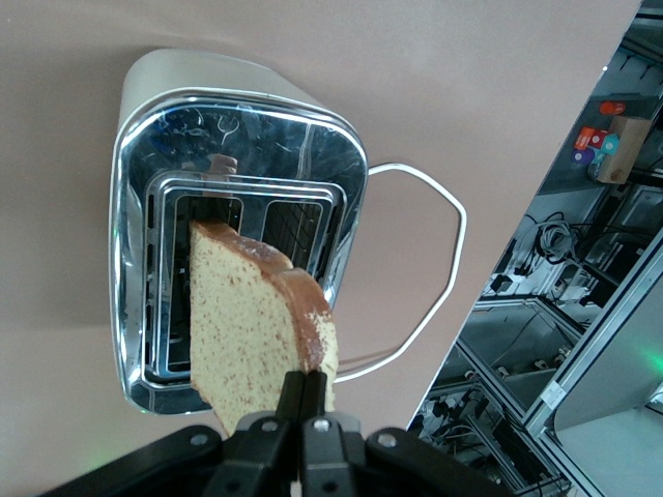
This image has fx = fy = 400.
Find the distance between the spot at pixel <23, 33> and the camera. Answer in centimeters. About 29.6 centimeters.
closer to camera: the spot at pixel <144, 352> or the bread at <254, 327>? Looks like the bread at <254, 327>.
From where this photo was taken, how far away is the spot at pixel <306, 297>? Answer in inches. Depth: 6.4 inches.
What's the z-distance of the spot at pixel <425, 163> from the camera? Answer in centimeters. Maybe 50.7 centimeters.
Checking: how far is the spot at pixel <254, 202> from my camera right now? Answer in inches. I'd say 9.6 inches.
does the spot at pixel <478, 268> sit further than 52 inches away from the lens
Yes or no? No.
